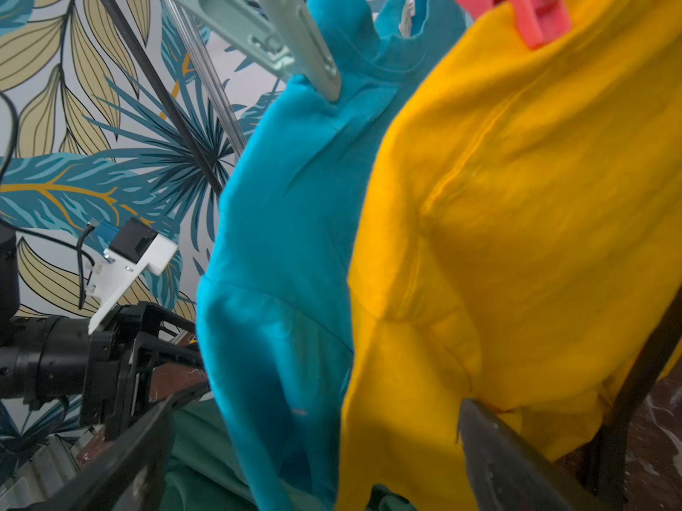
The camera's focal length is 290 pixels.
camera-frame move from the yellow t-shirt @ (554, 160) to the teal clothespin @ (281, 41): 101 mm left, 35 mm up and 9 mm back
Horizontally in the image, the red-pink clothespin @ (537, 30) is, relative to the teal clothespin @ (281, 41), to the right.
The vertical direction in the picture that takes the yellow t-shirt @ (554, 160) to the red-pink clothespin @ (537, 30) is up.
